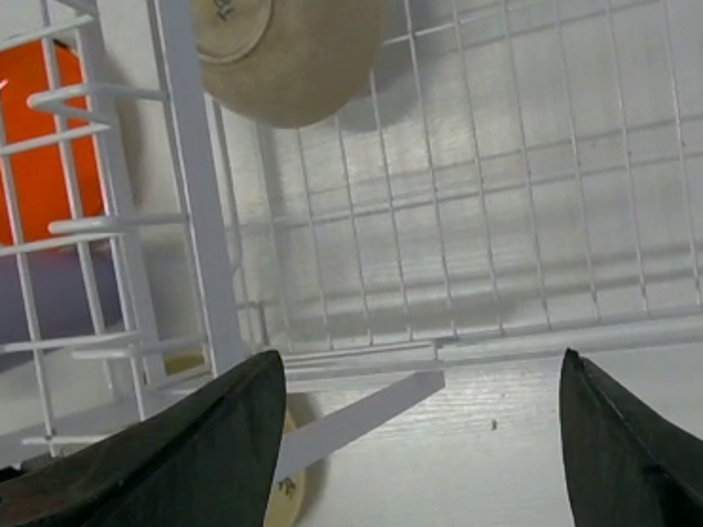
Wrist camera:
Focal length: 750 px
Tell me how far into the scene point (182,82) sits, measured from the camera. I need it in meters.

about 0.234 m

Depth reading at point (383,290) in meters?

about 0.478 m

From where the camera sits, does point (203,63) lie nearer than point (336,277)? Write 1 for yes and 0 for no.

1

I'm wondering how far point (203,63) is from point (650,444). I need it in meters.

about 0.343 m

